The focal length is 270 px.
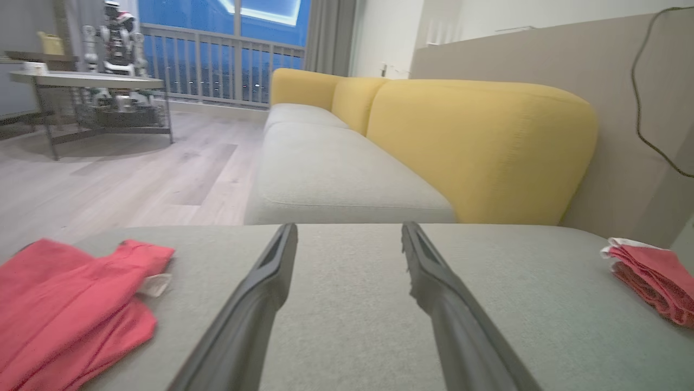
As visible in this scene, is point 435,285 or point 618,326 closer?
point 435,285

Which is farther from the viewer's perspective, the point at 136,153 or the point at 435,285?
the point at 136,153

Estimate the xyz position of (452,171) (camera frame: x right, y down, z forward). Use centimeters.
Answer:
(32.7, -11.2, 82.8)

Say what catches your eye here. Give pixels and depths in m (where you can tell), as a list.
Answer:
- wooden floor (108, 180): 1.326 m
- dark cable (638, 108)

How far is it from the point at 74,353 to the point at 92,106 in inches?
111.05

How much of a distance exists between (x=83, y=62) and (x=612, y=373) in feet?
11.755

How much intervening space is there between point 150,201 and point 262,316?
142.2 centimetres

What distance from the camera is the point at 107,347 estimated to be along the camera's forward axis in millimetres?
197

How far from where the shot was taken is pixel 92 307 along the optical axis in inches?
8.12

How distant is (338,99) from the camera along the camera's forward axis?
8.031 ft

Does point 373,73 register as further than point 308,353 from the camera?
Yes

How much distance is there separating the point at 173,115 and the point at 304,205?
3.289 metres

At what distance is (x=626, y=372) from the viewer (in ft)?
0.828

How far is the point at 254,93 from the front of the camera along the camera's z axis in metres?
3.579

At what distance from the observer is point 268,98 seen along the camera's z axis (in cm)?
363.2

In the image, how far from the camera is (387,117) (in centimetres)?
135.3

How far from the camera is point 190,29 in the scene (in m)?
3.148

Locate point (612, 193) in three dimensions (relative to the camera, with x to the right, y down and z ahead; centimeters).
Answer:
(70.1, -3.9, 67.5)
